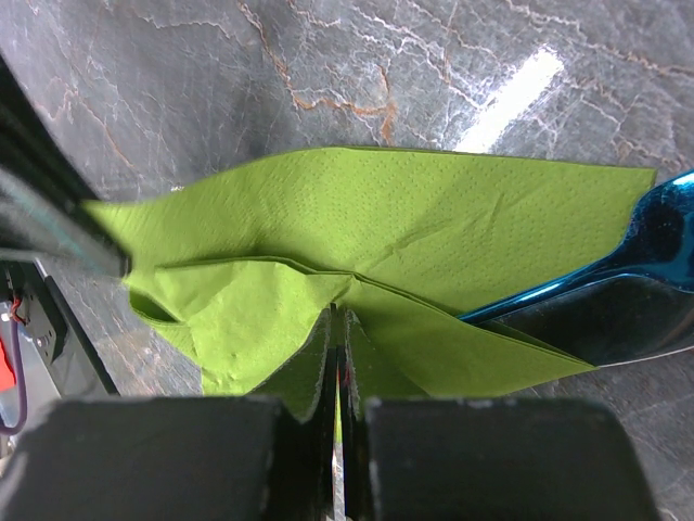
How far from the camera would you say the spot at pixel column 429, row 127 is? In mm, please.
Around 117 mm.

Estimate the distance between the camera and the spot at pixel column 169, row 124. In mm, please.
I'd say 195 mm.

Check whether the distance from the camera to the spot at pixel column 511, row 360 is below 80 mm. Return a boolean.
False

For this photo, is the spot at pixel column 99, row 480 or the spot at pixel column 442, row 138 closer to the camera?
Looks like the spot at pixel column 99, row 480.

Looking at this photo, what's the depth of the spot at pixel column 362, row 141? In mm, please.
132 mm, roughly.

